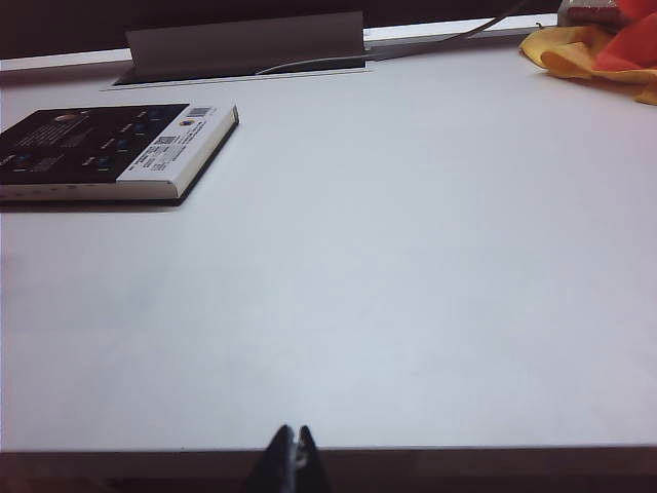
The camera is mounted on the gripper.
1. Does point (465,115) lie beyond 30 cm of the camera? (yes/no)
yes
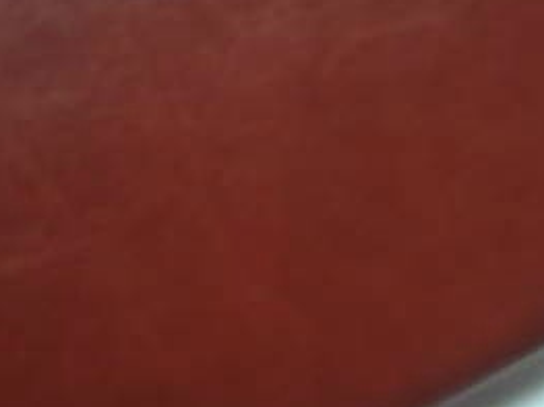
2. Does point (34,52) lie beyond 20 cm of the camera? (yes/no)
no
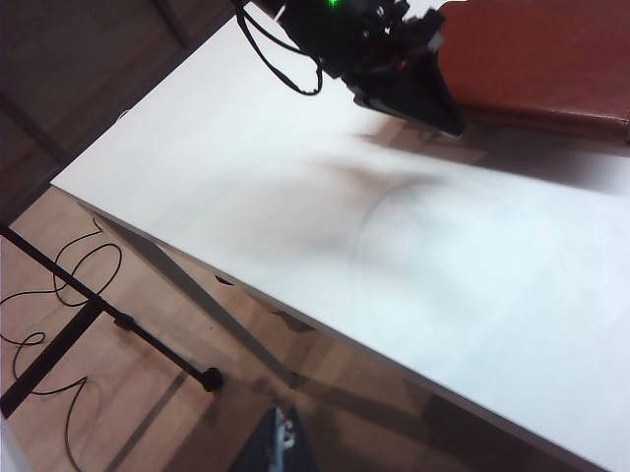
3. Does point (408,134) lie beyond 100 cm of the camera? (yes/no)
no
